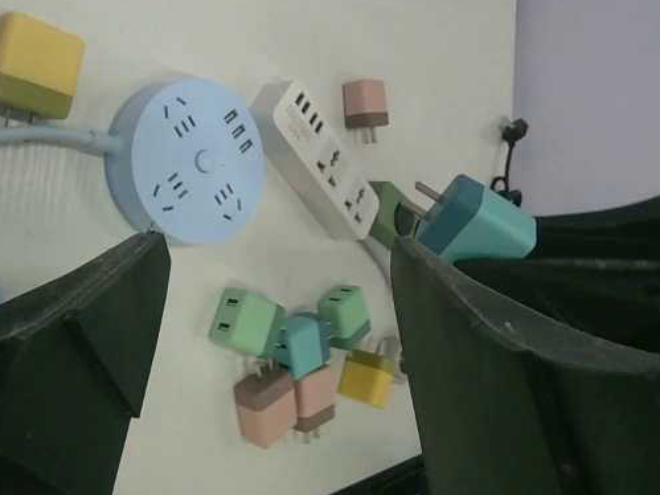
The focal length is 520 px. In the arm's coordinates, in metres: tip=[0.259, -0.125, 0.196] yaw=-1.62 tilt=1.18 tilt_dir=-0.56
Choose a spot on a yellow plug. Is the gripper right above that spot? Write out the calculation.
Yellow plug: pixel (33, 58)
Spot straight below the gripper: (16, 227)
Gap right in the picture ≈ -0.005 m, after correcting for the viewing angle (in raw pixels, the point is right of the landing spot)
Gap up in the picture ≈ 0.085 m
Picture right, in the arm's axes = (cos(yaw), sin(yaw)) = (cos(-1.62), sin(-1.62)) = (-0.049, -0.999)
Picture up, in the arm's axes = (-sin(yaw), cos(yaw)) = (0.999, -0.049)
Move = gap right · picture right + gap up · picture up = -0.005 · (-0.049, -0.999) + 0.085 · (0.999, -0.049) = (0.085, 0.001) m
New position = tip + move = (0.259, -0.125) + (0.085, 0.001) = (0.344, -0.124) m
Distance to move = √(0.085² + 0.001²) = 0.085 m
Lined up (within 0.02 m)? 0.085 ≥ 0.02, so no
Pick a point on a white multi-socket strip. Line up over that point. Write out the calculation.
White multi-socket strip: pixel (304, 148)
Spot straight below the gripper: (16, 227)
Gap right in the picture ≈ 0.199 m
Gap up in the picture ≈ 0.059 m
Picture right, in the arm's axes = (cos(yaw), sin(yaw)) = (cos(-1.62), sin(-1.62)) = (-0.049, -0.999)
Picture up, in the arm's axes = (-sin(yaw), cos(yaw)) = (0.999, -0.049)
Move = gap right · picture right + gap up · picture up = 0.199 · (-0.049, -0.999) + 0.059 · (0.999, -0.049) = (0.049, -0.202) m
New position = tip + move = (0.259, -0.125) + (0.049, -0.202) = (0.308, -0.327) m
Distance to move = √(0.049² + (-0.202)²) = 0.208 m
Lined up to begin with (within 0.02 m)? 0.208 ≥ 0.02, so no
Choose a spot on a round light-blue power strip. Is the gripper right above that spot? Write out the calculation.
Round light-blue power strip: pixel (187, 174)
Spot straight below the gripper: (16, 227)
Gap right in the picture ≈ 0.090 m
Gap up in the picture ≈ 0.032 m
Picture right, in the arm's axes = (cos(yaw), sin(yaw)) = (cos(-1.62), sin(-1.62)) = (-0.049, -0.999)
Picture up, in the arm's axes = (-sin(yaw), cos(yaw)) = (0.999, -0.049)
Move = gap right · picture right + gap up · picture up = 0.090 · (-0.049, -0.999) + 0.032 · (0.999, -0.049) = (0.028, -0.091) m
New position = tip + move = (0.259, -0.125) + (0.028, -0.091) = (0.287, -0.216) m
Distance to move = √(0.028² + (-0.091)²) = 0.095 m
Lined up (within 0.02 m)? 0.095 ≥ 0.02, so no
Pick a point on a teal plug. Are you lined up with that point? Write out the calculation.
Teal plug: pixel (471, 224)
Spot straight below the gripper: (16, 227)
Gap right in the picture ≈ 0.128 m
Gap up in the picture ≈ 0.004 m
Picture right, in the arm's axes = (cos(yaw), sin(yaw)) = (cos(-1.62), sin(-1.62)) = (-0.049, -0.999)
Picture up, in the arm's axes = (-sin(yaw), cos(yaw)) = (0.999, -0.049)
Move = gap right · picture right + gap up · picture up = 0.128 · (-0.049, -0.999) + 0.004 · (0.999, -0.049) = (-0.002, -0.128) m
New position = tip + move = (0.259, -0.125) + (-0.002, -0.128) = (0.257, -0.253) m
Distance to move = √((-0.002)² + (-0.128)²) = 0.128 m
Lined up (within 0.02 m)? 0.128 ≥ 0.02, so no
